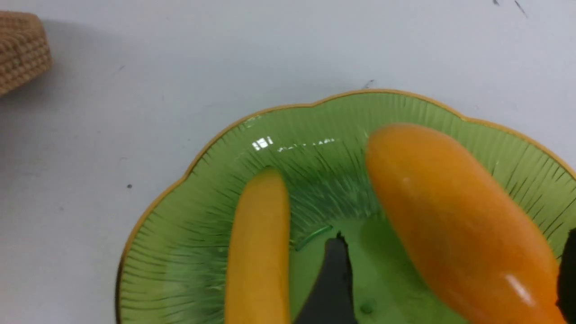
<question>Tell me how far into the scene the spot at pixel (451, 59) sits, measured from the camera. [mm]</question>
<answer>327</answer>
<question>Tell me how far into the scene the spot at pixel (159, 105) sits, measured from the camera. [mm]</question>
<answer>330</answer>
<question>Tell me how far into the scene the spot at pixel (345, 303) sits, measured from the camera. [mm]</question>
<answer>77</answer>
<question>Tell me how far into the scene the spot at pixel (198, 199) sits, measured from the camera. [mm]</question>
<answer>240</answer>
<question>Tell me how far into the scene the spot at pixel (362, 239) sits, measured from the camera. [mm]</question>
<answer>247</answer>
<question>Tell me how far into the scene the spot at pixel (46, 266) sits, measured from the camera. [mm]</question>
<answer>262</answer>
